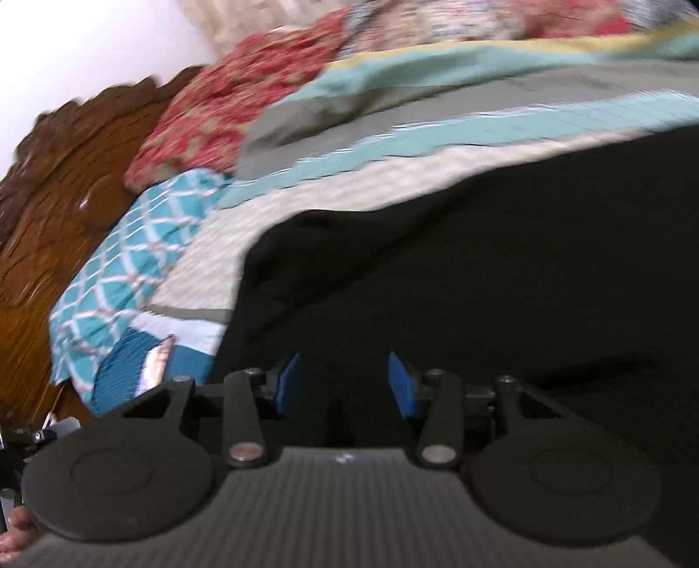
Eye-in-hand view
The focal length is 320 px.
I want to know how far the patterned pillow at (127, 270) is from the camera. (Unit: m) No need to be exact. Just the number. 0.60
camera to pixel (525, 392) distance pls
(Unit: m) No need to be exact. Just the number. 0.08
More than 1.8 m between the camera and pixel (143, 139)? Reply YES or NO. NO
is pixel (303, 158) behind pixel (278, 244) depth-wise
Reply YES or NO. YES
